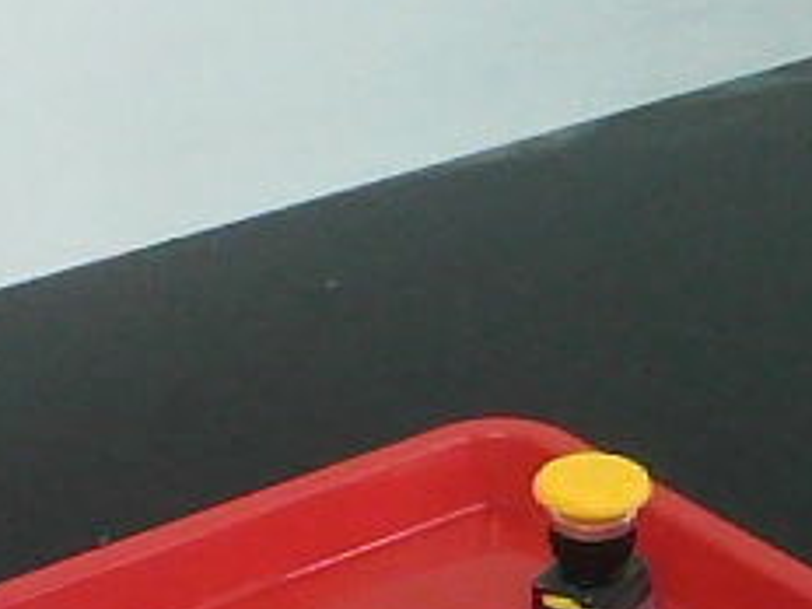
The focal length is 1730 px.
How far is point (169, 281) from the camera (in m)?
1.00
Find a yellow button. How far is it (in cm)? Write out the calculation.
Position in the image: (596, 488)
Edges: (533, 488), (649, 488)
Apparent span = 649 - 533 = 116 px
Actual span ~ 3.8 cm
Distance from the camera = focal length * actual span / apparent span = 1730 * 3.8 / 116 = 56.7 cm
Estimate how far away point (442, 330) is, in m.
0.90
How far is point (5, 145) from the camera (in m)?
0.99
